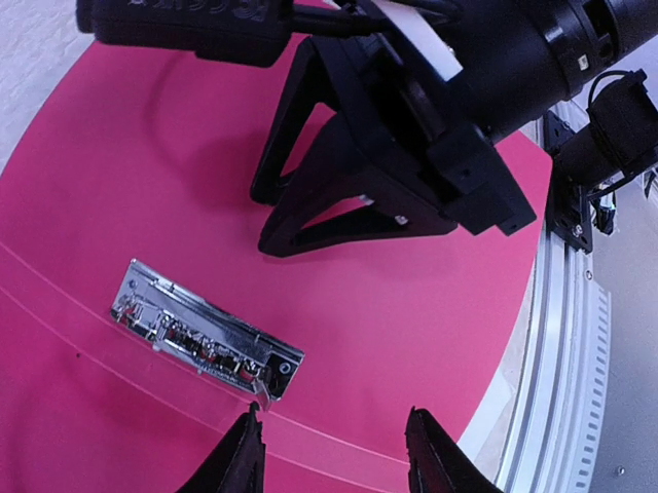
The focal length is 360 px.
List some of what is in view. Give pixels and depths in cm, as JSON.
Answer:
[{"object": "metal clip", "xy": [206, 339], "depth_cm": 17.4}, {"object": "open red folder", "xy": [123, 154], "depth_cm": 18.8}]

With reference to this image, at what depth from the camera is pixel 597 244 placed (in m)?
0.333

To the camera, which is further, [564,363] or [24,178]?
[564,363]

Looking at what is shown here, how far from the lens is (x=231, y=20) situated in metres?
0.071

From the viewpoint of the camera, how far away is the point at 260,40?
76 mm

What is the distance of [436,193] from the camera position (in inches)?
4.10

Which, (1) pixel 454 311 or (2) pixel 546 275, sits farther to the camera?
(2) pixel 546 275

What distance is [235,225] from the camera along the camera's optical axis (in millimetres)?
196

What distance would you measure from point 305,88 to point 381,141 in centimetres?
6.2

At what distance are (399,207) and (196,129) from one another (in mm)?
147

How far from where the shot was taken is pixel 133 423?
0.477ft

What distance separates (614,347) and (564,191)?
173mm

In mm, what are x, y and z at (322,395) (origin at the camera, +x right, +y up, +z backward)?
(-4, -79, -182)

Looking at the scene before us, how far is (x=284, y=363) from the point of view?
18.2 centimetres

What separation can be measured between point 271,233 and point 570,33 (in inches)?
5.14

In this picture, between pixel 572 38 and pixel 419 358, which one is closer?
pixel 572 38

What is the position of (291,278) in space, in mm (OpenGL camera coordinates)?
(-21, -17, -196)

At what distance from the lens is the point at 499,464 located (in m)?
0.202
